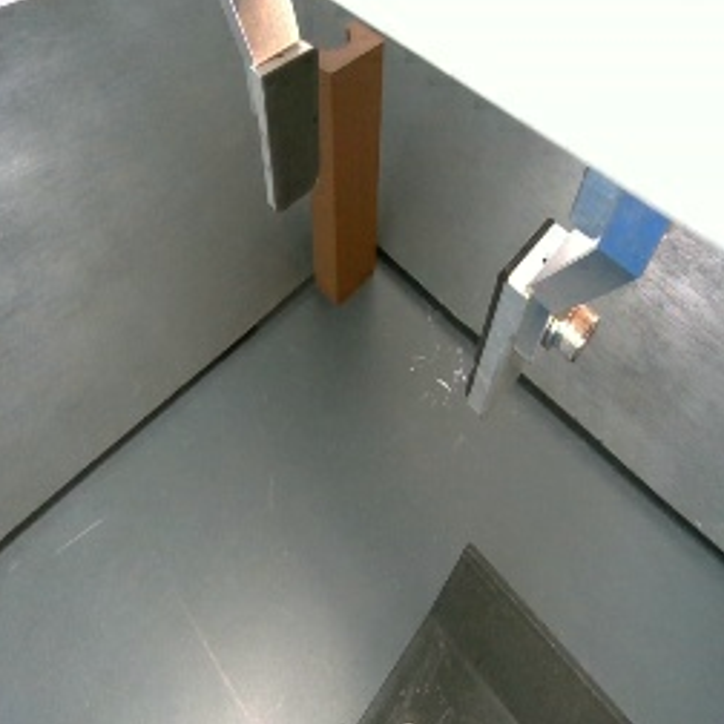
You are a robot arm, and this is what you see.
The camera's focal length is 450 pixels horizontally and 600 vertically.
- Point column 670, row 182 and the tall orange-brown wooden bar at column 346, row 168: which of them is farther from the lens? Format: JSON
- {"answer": "tall orange-brown wooden bar at column 346, row 168"}
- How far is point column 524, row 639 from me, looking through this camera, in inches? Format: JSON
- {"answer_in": 9.2}
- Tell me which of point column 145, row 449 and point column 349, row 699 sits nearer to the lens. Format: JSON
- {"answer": "point column 349, row 699"}
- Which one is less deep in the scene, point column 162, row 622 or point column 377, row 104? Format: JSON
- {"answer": "point column 162, row 622"}
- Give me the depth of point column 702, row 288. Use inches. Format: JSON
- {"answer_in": 11.3}
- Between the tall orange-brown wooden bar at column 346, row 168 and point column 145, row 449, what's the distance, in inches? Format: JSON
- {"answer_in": 8.0}
